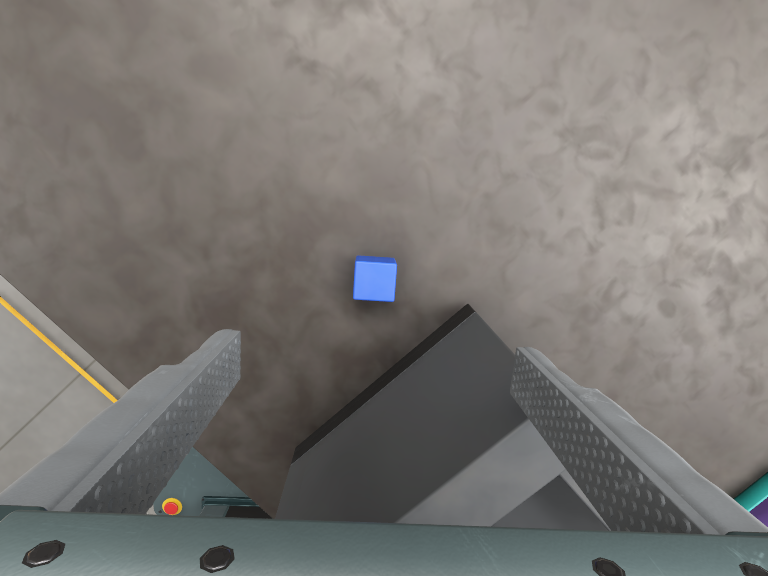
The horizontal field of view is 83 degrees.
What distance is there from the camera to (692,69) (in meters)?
0.397

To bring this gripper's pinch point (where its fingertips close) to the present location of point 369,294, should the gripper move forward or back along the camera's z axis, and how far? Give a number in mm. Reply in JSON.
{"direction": "forward", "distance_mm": 187}

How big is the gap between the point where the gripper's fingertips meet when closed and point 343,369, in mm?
250

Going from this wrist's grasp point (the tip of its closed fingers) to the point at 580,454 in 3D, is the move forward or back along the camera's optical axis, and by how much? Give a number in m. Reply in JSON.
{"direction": "back", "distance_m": 0.063}

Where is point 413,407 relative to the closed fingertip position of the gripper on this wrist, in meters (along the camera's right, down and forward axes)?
(0.026, 0.059, 0.135)

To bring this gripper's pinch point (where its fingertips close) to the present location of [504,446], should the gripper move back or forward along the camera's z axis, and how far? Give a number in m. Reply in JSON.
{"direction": "forward", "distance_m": 0.031}

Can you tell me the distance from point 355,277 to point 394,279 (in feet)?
0.115

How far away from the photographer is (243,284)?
425mm

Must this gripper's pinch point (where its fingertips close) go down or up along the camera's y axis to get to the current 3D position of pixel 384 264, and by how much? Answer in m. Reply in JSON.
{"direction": "up", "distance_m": 0.056}

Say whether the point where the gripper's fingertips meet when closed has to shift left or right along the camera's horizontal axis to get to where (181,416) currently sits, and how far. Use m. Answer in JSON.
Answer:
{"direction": "left", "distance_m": 0.061}

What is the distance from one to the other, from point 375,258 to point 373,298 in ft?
0.133

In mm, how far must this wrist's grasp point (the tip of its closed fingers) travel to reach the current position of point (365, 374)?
251

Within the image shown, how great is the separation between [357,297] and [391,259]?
50 mm

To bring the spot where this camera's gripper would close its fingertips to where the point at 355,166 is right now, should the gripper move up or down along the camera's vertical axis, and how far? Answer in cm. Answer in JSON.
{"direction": "up", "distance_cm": 14.9}

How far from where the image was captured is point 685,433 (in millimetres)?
477

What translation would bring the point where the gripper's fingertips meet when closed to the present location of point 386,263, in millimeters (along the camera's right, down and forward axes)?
(5, -57, 182)

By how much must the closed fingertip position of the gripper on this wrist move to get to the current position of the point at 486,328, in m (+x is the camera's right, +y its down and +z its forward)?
(0.087, -0.002, 0.153)

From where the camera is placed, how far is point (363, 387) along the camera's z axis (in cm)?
45.2

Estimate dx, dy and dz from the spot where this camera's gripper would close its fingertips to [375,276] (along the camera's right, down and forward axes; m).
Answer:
(-0.005, -0.046, 0.184)

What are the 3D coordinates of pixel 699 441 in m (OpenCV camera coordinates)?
(0.350, 0.170, 0.480)
